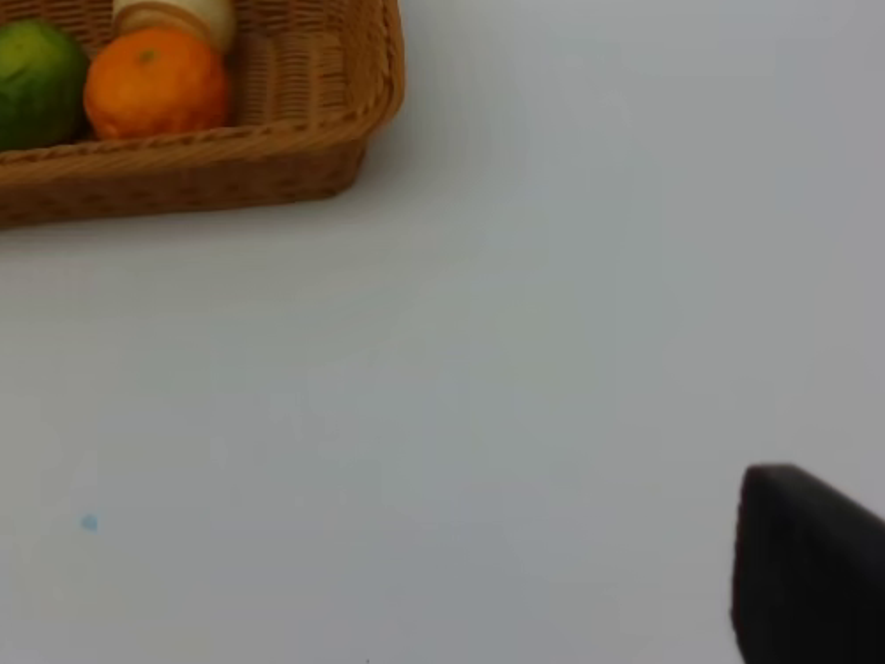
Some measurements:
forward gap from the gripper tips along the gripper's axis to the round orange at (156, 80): 425 mm
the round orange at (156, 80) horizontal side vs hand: left
